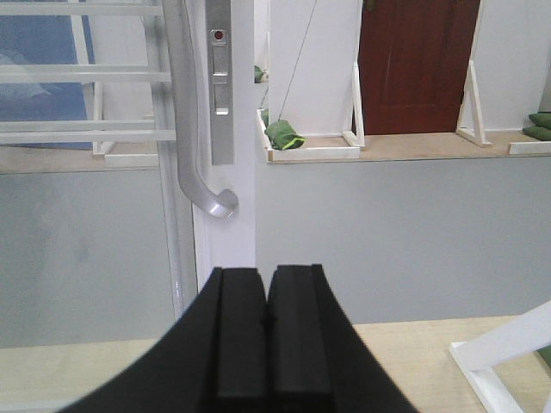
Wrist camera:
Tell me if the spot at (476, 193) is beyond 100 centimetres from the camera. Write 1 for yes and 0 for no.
1

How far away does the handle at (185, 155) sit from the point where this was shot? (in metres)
0.449 metres

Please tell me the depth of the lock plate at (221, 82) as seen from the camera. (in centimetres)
46.8 centimetres

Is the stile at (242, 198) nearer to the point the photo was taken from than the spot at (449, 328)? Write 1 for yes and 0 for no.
1

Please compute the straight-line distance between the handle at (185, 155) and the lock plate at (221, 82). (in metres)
0.091 metres

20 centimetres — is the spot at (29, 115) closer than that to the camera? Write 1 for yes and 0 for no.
0

